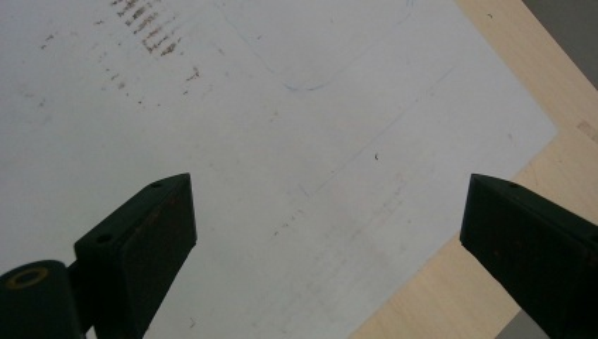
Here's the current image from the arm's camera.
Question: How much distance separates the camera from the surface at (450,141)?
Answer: 31.0 centimeters

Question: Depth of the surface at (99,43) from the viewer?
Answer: 28.2 centimeters

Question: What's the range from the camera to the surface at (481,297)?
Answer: 31.3 centimeters

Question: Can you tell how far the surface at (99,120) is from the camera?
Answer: 27.6 centimeters

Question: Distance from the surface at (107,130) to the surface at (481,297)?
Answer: 40.0 centimeters

